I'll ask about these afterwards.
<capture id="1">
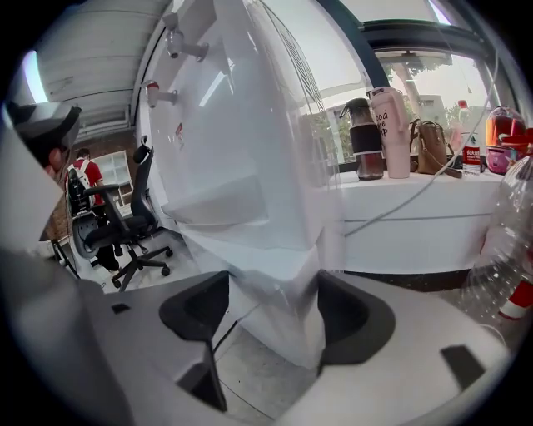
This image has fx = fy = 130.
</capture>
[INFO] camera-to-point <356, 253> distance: 335 mm.
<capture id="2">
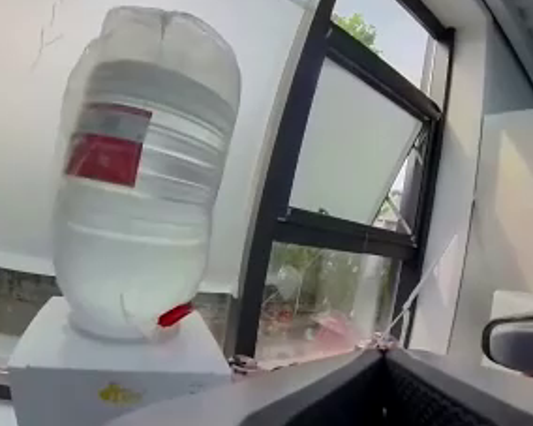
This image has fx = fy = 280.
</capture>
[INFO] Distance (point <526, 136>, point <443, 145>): 487 mm.
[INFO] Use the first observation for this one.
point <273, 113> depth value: 76 mm.
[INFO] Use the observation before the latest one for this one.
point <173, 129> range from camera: 162 mm.
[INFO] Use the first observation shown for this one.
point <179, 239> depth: 1438 mm.
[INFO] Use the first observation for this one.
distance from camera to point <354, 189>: 282 mm.
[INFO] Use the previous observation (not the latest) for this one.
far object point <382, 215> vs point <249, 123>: Point <382, 215>.
